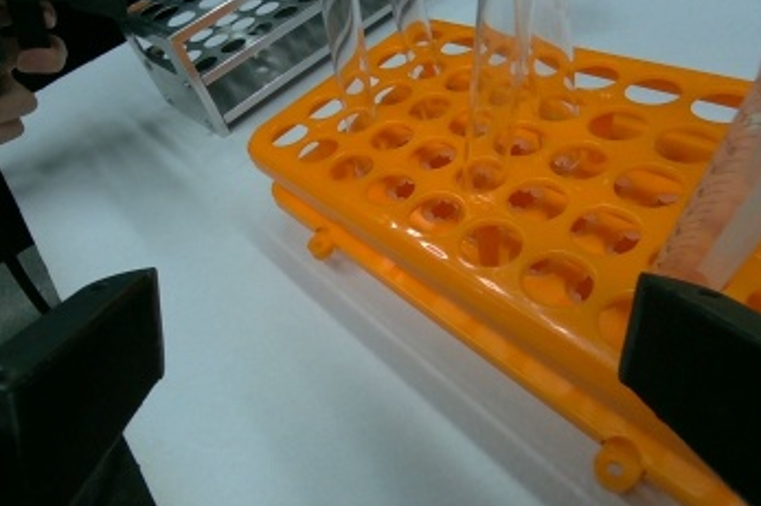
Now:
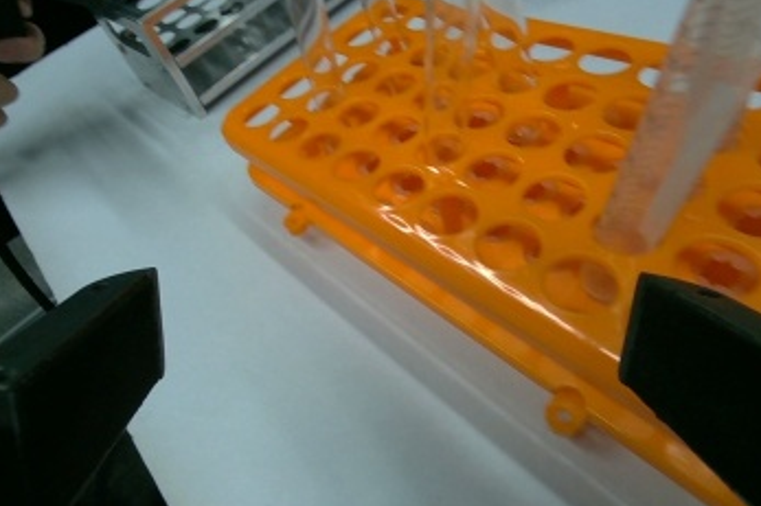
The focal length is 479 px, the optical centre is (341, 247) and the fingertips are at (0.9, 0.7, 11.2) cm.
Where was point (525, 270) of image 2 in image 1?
[576, 308]
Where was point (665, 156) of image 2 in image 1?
[736, 192]
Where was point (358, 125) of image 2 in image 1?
[390, 149]
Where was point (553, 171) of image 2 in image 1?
[603, 203]
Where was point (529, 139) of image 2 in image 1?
[572, 168]
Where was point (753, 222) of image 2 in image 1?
out of view
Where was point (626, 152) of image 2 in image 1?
[685, 186]
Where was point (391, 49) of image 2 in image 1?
[423, 73]
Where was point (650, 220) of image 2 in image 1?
[714, 259]
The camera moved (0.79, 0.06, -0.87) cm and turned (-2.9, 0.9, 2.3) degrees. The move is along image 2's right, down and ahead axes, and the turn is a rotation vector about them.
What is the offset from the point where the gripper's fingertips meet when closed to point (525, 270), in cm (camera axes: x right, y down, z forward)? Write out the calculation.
Same point in image 1: (576, 308)
Lens distortion: small
Without the rotation = (576, 308) rotated by (2.9, -0.9, -2.3) degrees = (567, 274)
Parallax in x = 567 - 525 = 42 px
Pixels from centre = 567 - 341 = 226 px
Depth = (focal length · move right - pixels from centre · move ahead) / parallax = (479 · 0.79 - 226 · (-0.87)) / 42 = (378.41 - (-196.62)) / 42 = 575.03 / 42 = 13.7 cm
Right of the camera = (x - centre x) · depth / focal length = (525 - 341) · 13.7 / 479 = 5.3 cm
Down from the camera = (y - centre y) · depth / focal length = (270 - 247) · 13.7 / 479 = 0.7 cm
From the fingertips = (right, down, depth) - fingertips = (5.3, 0.7, 13.7) - (0.9, 0.7, 11.2) = (4.4, 0.0, 2.5) cm
Would closing now pinch that exact spot? no
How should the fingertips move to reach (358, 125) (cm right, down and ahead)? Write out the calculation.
Same point in image 1: (390, 149)
Lens distortion: small
Without the rotation = (390, 149) rotated by (2.9, -0.9, -2.3) degrees = (378, 122)
Parallax in x = 378 - 358 = 20 px
Pixels from centre = 378 - 341 = 37 px
Depth = (focal length · move right - pixels from centre · move ahead) / parallax = (479 · 0.79 - 37 · (-0.87)) / 20 = (378.41 - (-32.19)) / 20 = 410.6 / 20 = 20.5 cm
Right of the camera = (x - centre x) · depth / focal length = (358 - 341) · 20.5 / 479 = 0.7 cm
Down from the camera = (y - centre y) · depth / focal length = (125 - 247) · 20.5 / 479 = -5.2 cm
From the fingertips = (right, down, depth) - fingertips = (0.7, -5.2, 20.5) - (0.9, 0.7, 11.2) = (-0.2, -5.9, 9.3) cm
Would closing now pinch that exact spot? no
